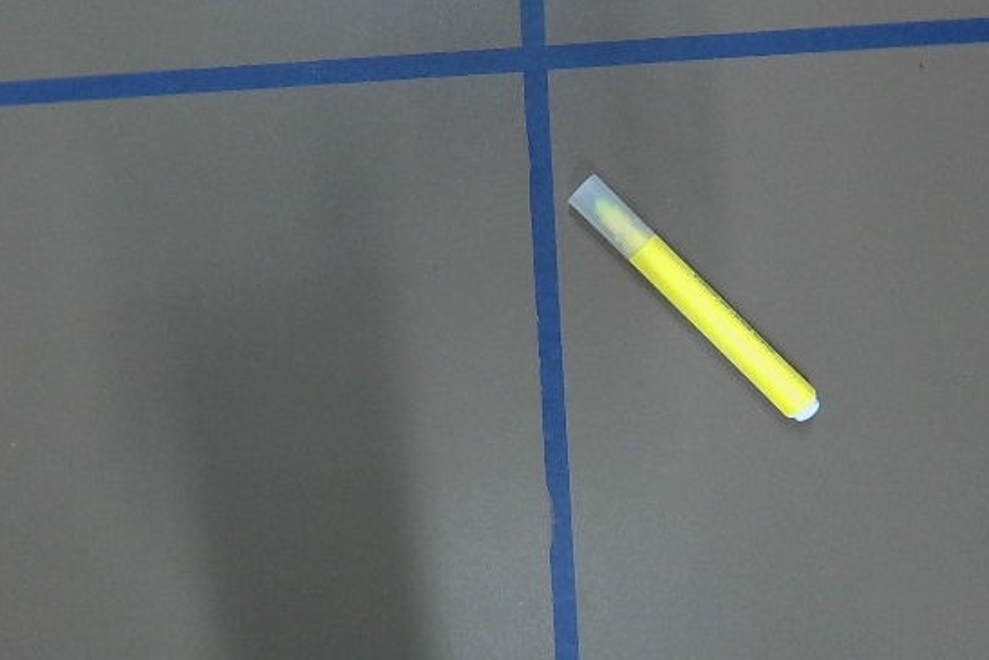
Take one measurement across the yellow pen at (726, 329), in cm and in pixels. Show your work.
Actual size ≈ 13.3 cm
Opposite edges: (579, 186), (812, 413)
Apparent size = √((812 − 579)² + (413 − 186)²) = 325 px
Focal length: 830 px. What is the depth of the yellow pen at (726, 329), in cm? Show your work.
Distance from the camera = focal length × actual size / apparent size = 830 × 13.3 / 325 = 34.0 cm
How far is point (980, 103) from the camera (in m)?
0.35
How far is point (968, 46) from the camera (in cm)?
34.6
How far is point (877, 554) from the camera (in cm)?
35.5
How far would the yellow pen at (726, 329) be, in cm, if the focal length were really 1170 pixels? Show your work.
Distance from the camera = focal length × actual size / apparent size = 1170 × 13.3 / 325 = 47.9 cm
